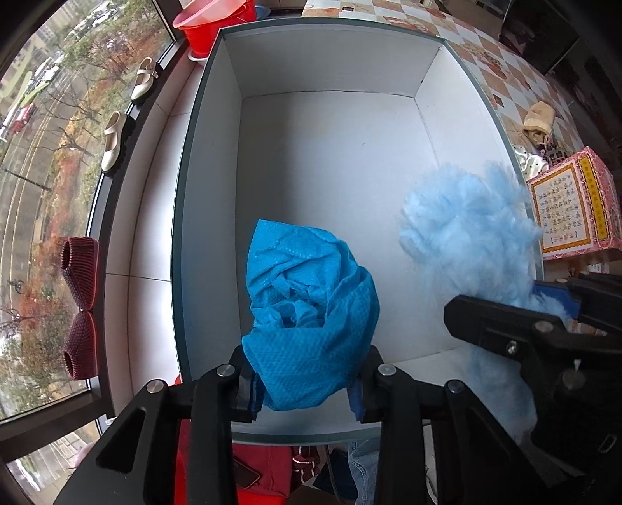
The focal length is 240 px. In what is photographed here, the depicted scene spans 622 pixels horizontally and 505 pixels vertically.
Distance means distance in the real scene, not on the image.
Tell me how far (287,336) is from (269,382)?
1.8cm

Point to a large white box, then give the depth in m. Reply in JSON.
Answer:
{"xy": [331, 175], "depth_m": 0.199}

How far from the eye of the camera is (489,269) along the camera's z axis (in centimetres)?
7.0

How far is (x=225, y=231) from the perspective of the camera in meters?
0.167

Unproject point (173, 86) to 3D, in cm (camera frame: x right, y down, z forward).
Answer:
(-62.8, -85.2, 76.6)

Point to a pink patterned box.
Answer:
(575, 202)

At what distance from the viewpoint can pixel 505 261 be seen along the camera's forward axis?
0.068 m

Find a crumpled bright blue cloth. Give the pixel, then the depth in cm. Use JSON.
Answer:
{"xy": [311, 310], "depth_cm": 8.2}

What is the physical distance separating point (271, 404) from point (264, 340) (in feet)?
0.094

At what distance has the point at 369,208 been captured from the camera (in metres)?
0.195

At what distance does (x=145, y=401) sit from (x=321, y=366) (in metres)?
0.059

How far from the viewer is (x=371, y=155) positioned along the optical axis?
20.1 centimetres

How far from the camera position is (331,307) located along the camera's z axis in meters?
0.077

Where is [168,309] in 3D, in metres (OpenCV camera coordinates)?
(-0.491, 0.161, 0.751)

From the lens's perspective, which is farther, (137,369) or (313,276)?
(137,369)

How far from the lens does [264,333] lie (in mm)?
67

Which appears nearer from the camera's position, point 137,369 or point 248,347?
point 248,347

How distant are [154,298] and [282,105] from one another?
32.12 inches

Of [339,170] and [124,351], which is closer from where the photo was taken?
[339,170]

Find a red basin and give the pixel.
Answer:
(214, 23)

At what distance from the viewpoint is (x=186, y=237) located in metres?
0.103
